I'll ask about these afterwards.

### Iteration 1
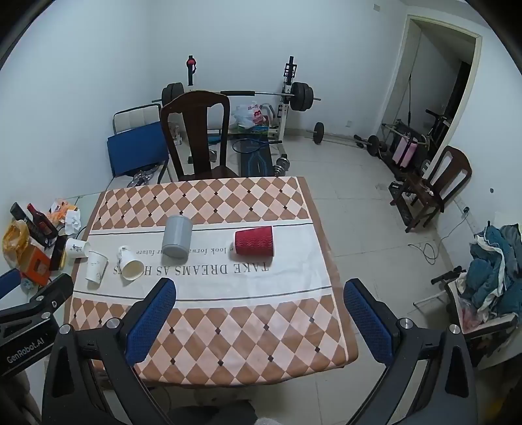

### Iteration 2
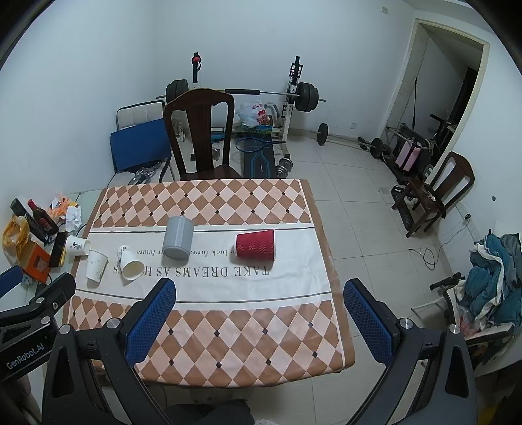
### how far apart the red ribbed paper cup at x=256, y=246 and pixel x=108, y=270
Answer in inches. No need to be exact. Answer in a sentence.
Measured point to point, the red ribbed paper cup at x=256, y=246 and pixel x=108, y=270 are 19 inches apart.

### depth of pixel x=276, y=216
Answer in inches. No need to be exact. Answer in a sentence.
Relative to the camera, pixel x=276, y=216 sits at a depth of 26 inches.

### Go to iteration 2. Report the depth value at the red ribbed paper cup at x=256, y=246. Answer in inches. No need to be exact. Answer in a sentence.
In camera coordinates, the red ribbed paper cup at x=256, y=246 has a depth of 20 inches.

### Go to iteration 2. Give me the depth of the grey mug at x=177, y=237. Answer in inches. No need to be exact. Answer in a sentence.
Relative to the camera, the grey mug at x=177, y=237 sits at a depth of 20 inches.

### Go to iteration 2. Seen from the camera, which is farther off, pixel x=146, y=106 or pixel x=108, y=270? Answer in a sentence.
When pixel x=146, y=106 and pixel x=108, y=270 are compared by camera distance, the farther is pixel x=146, y=106.

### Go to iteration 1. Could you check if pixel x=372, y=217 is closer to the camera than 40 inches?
No.

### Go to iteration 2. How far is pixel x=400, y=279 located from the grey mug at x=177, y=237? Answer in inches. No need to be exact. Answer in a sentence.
The distance from pixel x=400, y=279 to the grey mug at x=177, y=237 is 67 inches.

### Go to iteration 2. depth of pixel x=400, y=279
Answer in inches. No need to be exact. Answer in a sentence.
Measured from the camera, pixel x=400, y=279 is 52 inches away.

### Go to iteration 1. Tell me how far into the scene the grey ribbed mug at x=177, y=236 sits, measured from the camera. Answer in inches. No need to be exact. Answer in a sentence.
The grey ribbed mug at x=177, y=236 has a depth from the camera of 20 inches.

